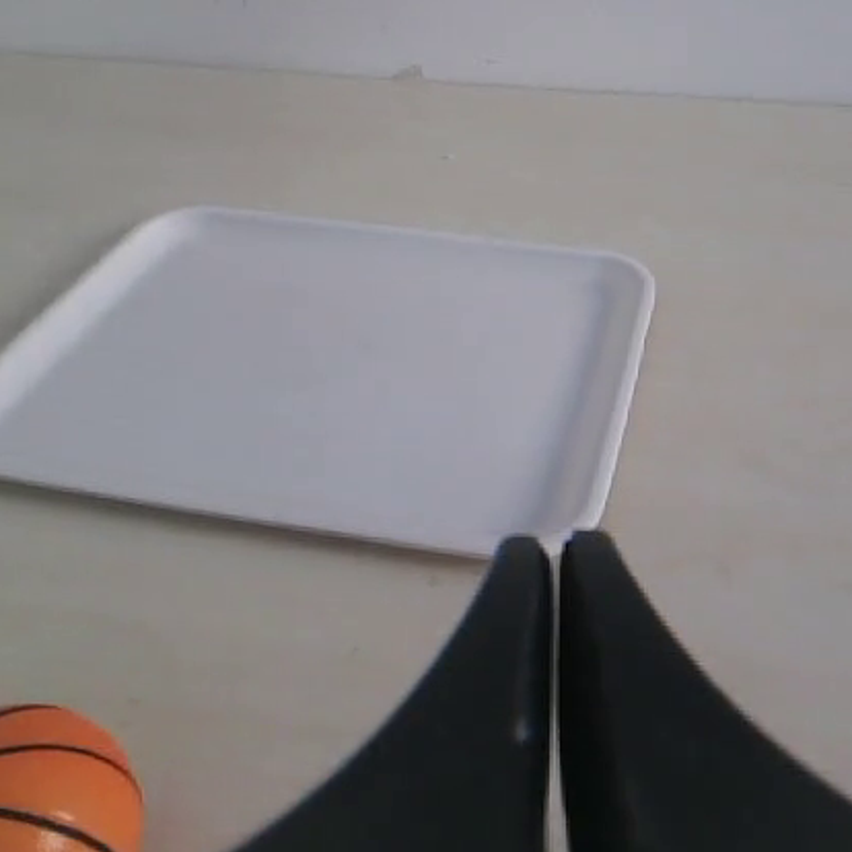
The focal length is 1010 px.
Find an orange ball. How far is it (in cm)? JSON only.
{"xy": [23, 789], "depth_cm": 23.5}
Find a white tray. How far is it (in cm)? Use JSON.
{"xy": [375, 383], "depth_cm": 41.7}
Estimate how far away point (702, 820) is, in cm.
6.5
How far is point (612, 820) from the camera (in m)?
0.067
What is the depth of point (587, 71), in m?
0.656
